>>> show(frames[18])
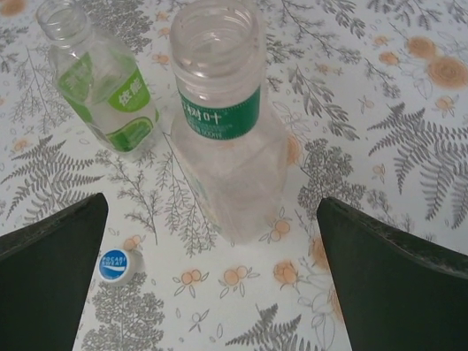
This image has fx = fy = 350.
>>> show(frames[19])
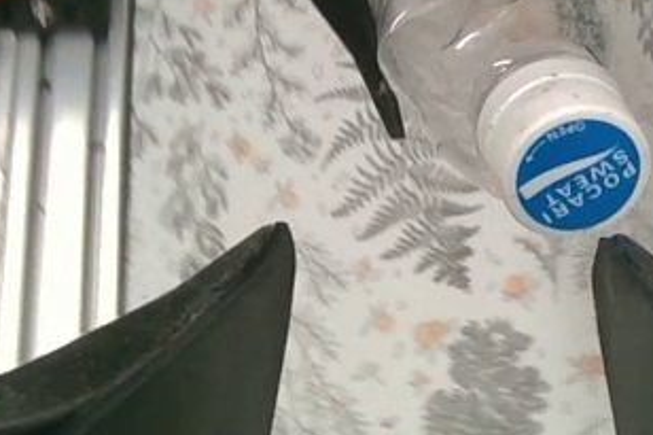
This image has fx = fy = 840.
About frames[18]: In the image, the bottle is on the left.
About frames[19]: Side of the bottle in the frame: right.
